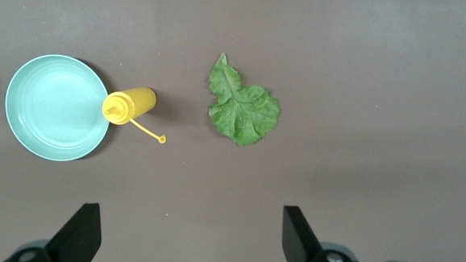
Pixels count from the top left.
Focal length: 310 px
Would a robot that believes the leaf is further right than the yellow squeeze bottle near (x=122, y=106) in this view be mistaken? No.
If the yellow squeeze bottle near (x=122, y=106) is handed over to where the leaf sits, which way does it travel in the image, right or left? Right.
